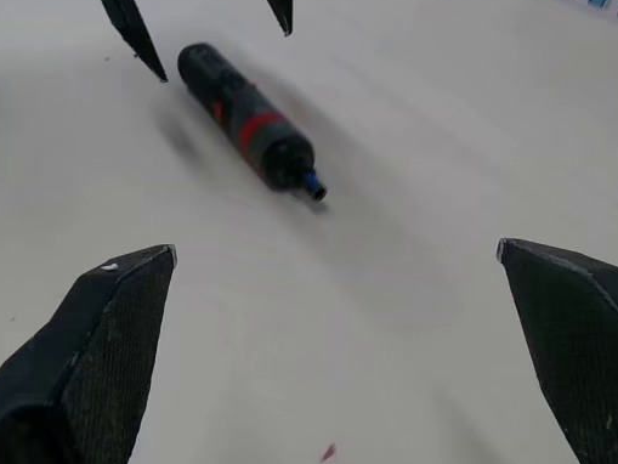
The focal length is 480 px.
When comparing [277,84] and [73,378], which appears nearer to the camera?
[73,378]

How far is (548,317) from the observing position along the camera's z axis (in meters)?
0.09

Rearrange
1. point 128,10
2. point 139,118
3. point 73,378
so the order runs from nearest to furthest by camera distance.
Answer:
point 73,378
point 128,10
point 139,118

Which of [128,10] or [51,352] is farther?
[128,10]

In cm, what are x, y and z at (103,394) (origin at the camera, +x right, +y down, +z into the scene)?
(-2.9, 2.3, 6.6)

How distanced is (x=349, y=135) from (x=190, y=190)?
0.381 ft

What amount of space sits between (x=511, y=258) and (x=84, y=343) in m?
0.08

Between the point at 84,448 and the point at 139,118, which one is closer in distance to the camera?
the point at 84,448

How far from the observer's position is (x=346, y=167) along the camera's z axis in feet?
1.00

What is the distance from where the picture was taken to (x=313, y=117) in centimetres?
34.3

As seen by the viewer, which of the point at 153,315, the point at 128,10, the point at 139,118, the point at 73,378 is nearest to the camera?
the point at 73,378

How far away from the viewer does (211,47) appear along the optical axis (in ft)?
1.15

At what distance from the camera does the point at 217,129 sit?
32.8 cm

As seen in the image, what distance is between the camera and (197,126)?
0.33m

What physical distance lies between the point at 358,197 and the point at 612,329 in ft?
0.72

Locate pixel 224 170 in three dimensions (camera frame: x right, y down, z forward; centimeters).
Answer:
(-5.3, -3.9, 29.9)

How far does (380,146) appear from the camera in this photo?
1.059ft

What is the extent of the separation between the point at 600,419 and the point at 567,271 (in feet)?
0.07

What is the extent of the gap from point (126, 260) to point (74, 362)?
0.03 meters

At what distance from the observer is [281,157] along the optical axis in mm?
269

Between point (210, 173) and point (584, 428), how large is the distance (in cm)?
25.3

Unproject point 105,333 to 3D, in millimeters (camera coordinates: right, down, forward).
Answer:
(-29, 14, 67)

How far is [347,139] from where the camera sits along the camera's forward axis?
1.071ft
